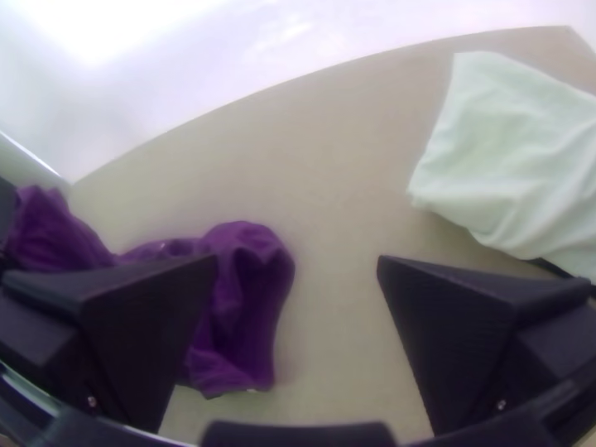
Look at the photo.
| the t-shirt located at [251, 289] depth from viewpoint | 24.6 centimeters. |
| distance between the t-shirt located at [251, 289] and point [367, 375] | 12.6 centimeters. |
| estimated depth of point [299, 40] | 42.1 centimeters. |
| range to point [367, 375] | 20.7 centimeters. |
| point [299, 40] → point [134, 112] length | 43.7 centimeters. |
| point [134, 112] camera range | 57.4 centimeters. |
| nearer the camera, point [367, 199] or point [156, 232] | Point [367, 199]. |
| sensor-to-point [317, 368] distance | 22.6 centimeters. |
